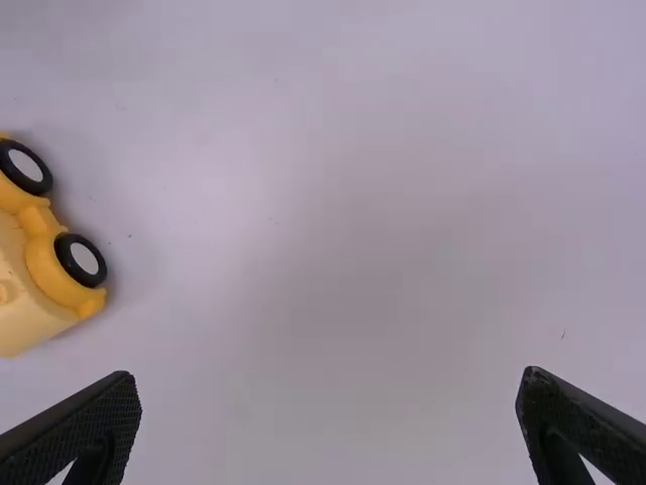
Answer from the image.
1. What is the forward (approach-axis) distance from the jaw tips to the yellow car? Answer in millimeters.
71 millimeters.
2. Side offset from my fingertips to the yellow car? Answer in millimeters.
Left by 113 millimeters.
